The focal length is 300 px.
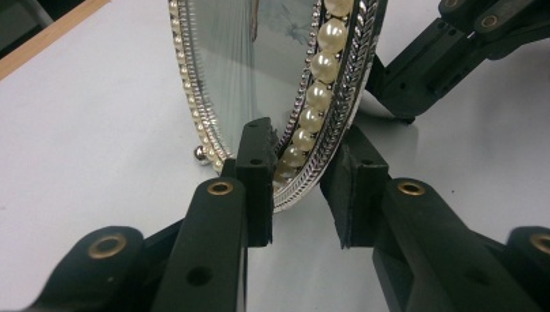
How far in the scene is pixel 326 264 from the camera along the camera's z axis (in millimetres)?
135

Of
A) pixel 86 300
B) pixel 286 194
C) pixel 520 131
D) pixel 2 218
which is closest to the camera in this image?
pixel 86 300

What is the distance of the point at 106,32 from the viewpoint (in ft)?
1.079

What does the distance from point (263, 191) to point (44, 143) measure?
223 millimetres

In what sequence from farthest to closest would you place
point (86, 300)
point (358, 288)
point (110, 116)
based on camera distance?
1. point (110, 116)
2. point (358, 288)
3. point (86, 300)

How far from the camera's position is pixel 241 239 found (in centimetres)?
6.1

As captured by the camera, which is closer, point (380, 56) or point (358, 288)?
point (358, 288)

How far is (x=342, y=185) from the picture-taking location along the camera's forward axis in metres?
0.086

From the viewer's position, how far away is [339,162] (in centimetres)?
8.8

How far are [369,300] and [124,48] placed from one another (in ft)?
1.013

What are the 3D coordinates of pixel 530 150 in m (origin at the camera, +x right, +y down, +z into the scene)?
(0.133, -0.003, 0.151)

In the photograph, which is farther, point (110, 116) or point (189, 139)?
point (110, 116)

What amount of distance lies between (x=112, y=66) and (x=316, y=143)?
0.264 m

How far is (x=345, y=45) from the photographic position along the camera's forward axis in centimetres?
7.7

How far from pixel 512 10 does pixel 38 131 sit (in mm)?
305

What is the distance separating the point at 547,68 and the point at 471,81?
46mm

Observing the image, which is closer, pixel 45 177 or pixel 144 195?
pixel 144 195

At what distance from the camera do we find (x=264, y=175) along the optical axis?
0.081m

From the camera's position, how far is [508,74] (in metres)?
0.185

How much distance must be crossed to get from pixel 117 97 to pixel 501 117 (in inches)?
10.76

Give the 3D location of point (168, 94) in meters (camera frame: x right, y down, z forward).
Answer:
(-0.085, -0.049, 0.236)

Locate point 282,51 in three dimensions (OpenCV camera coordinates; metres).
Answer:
(0.003, -0.037, 0.103)

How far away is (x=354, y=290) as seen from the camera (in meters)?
0.127
